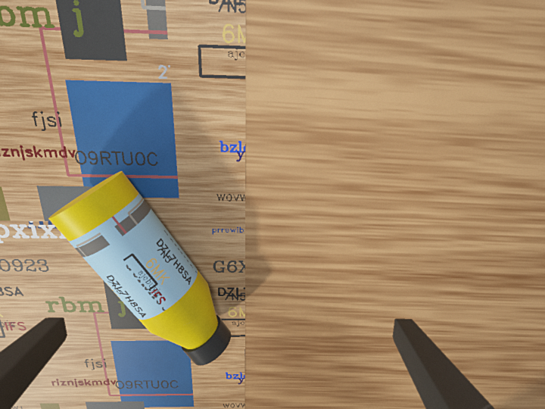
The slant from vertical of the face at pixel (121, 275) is 87°.
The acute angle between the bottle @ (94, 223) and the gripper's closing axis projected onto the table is 60°.
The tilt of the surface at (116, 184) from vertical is 18°.
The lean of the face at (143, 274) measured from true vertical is 68°.
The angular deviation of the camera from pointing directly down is 22°.
